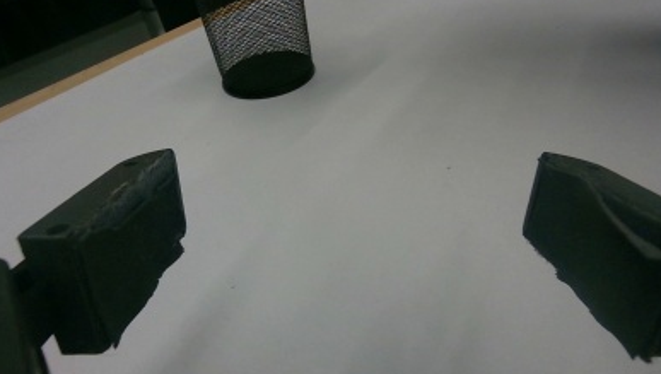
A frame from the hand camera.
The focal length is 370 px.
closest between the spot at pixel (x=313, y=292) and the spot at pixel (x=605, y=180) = spot at pixel (x=605, y=180)
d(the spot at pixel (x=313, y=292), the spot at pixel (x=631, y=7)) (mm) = 428
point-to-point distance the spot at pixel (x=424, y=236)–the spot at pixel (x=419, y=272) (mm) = 21
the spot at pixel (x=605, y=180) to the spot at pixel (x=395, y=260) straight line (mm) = 109
